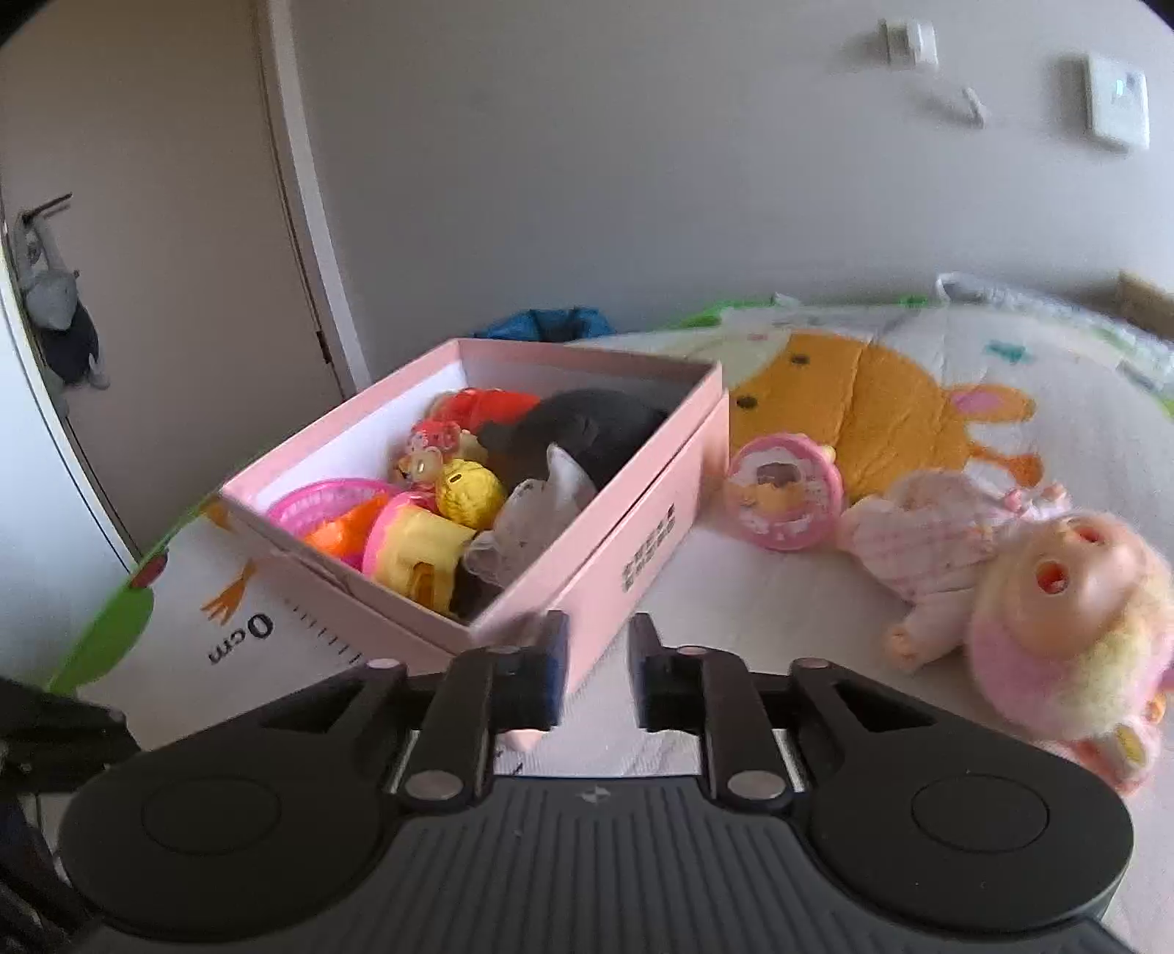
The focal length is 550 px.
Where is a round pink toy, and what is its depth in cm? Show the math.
Position in the image: (786, 500)
Endpoints: (784, 433), (784, 551)
Size in pixels = 551 - 433 = 118 px
Physical size ~ 5.5 cm
Distance from the camera = focal length * physical size / size in pixels = 550 * 5.5 / 118 = 25.6 cm
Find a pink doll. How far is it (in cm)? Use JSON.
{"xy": [1028, 588], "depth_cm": 13.4}
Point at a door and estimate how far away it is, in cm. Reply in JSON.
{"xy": [147, 294], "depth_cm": 92.2}
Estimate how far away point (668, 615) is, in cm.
23.1
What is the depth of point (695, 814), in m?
0.053
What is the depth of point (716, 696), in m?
0.079
